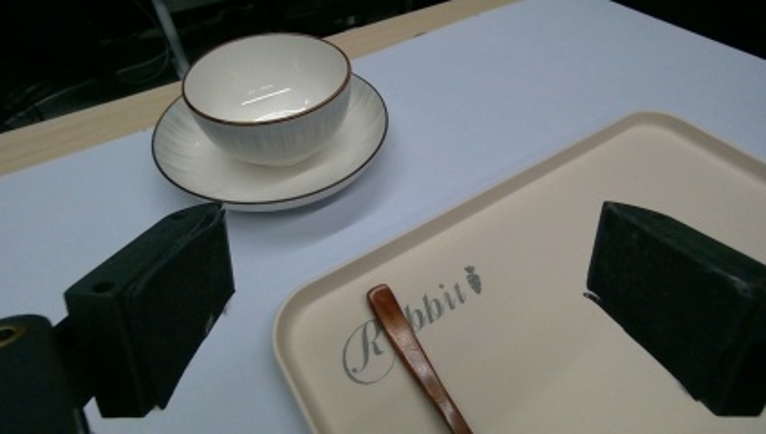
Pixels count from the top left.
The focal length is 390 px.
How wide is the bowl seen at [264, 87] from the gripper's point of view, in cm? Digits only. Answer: 10.9
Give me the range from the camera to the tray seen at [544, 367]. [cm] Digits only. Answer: 21.3
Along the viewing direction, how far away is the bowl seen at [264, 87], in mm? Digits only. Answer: 312
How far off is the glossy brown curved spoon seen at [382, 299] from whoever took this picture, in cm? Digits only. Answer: 23.3
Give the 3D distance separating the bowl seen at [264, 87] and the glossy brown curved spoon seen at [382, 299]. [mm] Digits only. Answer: 196
